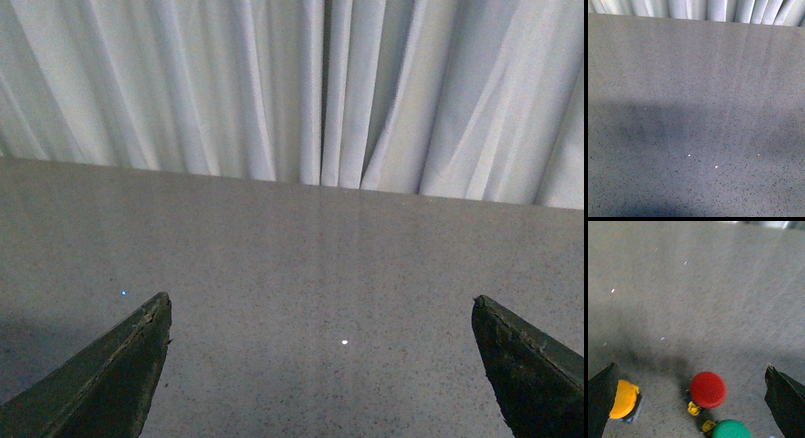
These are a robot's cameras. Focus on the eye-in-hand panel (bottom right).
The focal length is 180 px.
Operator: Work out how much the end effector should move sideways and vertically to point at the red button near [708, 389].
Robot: right 0.027 m, then down 0.079 m
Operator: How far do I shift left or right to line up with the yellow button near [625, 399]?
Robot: left 0.059 m
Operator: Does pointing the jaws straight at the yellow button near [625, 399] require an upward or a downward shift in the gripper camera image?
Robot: down
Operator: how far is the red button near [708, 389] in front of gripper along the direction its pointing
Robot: 0.057 m
